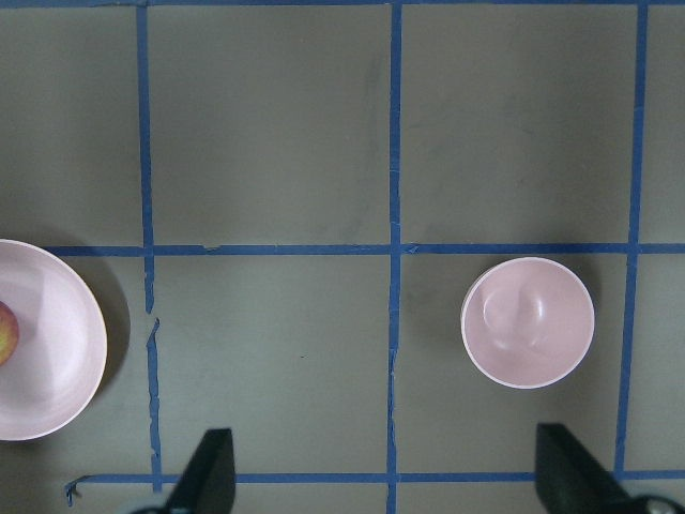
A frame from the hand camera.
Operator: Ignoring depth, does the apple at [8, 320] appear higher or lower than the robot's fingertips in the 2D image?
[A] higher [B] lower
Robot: A
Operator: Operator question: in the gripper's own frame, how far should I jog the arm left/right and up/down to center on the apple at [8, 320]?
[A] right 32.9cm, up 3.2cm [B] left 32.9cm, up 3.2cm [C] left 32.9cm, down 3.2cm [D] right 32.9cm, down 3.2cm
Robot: C
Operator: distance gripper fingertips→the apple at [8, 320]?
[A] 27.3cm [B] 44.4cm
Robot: B
